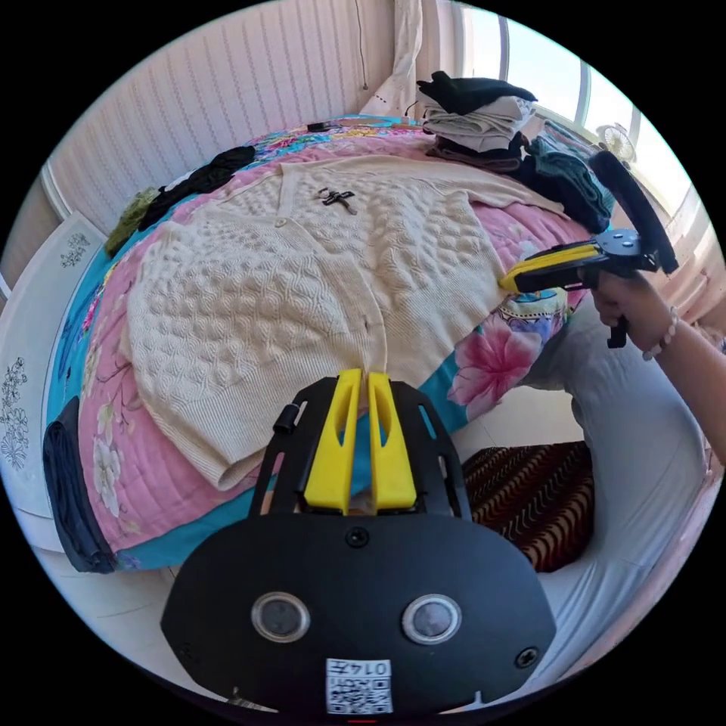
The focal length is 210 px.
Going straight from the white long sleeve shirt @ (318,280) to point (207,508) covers 25.8 centimetres.
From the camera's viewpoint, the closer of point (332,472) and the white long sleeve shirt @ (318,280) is point (332,472).
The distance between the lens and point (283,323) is 18.5 centimetres.
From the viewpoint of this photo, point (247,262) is 20.0 centimetres away.
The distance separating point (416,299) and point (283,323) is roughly 12.5 centimetres.
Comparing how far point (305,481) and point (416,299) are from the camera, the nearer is point (305,481).
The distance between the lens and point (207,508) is 15.3 centimetres.
